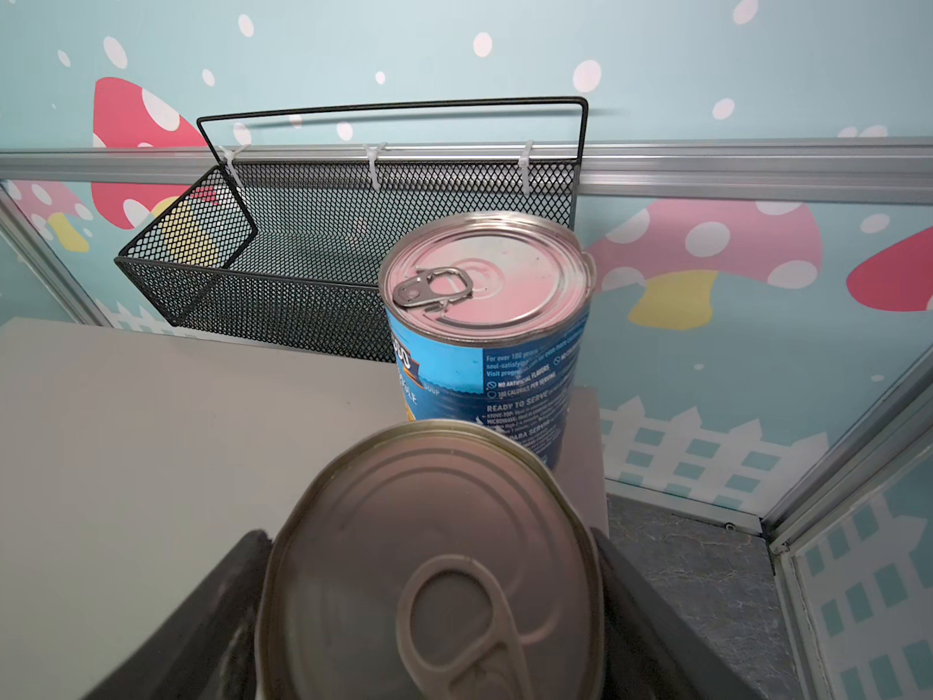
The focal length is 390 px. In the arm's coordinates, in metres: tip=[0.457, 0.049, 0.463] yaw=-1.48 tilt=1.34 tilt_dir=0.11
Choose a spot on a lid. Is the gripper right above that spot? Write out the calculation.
Lid: pixel (486, 275)
Spot straight below the gripper: (440, 669)
Offset right in the picture ≈ 0.028 m
Offset up in the picture ≈ 0.094 m
Picture right, in the arm's axes = (cos(yaw), sin(yaw)) = (cos(-1.48), sin(-1.48)) = (0.091, -0.996)
Picture up, in the arm's axes = (-sin(yaw), cos(yaw)) = (0.996, 0.091)
Move = offset right * picture right + offset up * picture up = 0.028 * (0.091, -0.996) + 0.094 * (0.996, 0.091) = (0.096, -0.019) m
Target = tip + move = (0.457, 0.049) + (0.096, -0.019) = (0.553, 0.030) m
Length of the move = sqrt(0.096^2 + (-0.019)^2) = 0.098 m
Lined up (within 0.02 m)? 0.098 >= 0.02, so no
